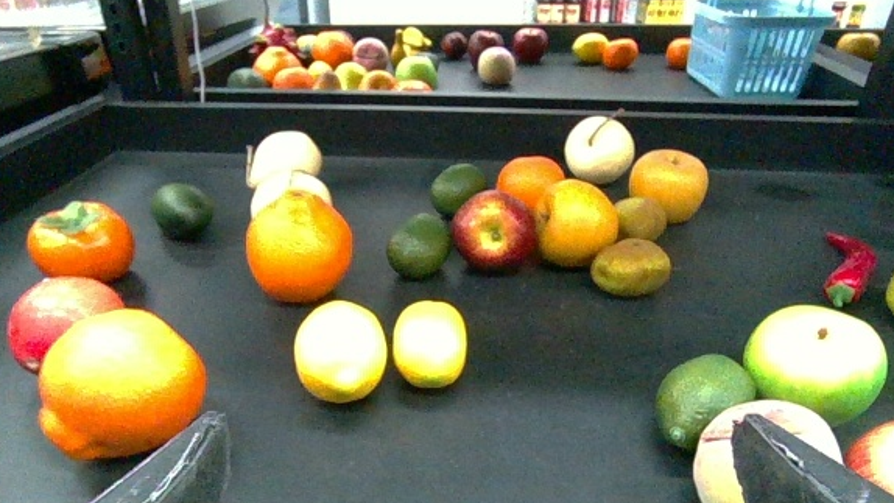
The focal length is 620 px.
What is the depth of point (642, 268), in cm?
59.1
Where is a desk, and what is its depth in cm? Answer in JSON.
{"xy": [550, 447], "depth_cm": 43.4}
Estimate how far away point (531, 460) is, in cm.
42.4
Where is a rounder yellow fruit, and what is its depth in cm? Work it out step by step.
Pixel: (340, 351)
Opposite edges: (341, 299), (341, 402)
Apparent span = 402 - 299 = 103 px
Physical span ≈ 8.1 cm
Distance from the camera = focal length · physical span / apparent span = 620 · 8.1 / 103 = 48.8 cm
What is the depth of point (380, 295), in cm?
61.1
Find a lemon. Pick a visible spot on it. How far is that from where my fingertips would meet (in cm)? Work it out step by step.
Where the fingertips would meet: at (474, 436), depth ≈ 10.0 cm
Lemon: at (429, 344), depth ≈ 47.2 cm
Ahead = object depth - fingertip depth = 47.2 - 10.0 = 37.2 cm
Right of the fingertips ≈ -0.5 cm
Down from the fingertips ≈ 1.4 cm
Distance = √(ahead² + right² + down²) = √(37.2² + (-0.5)² + 1.4²) = 37.2 cm
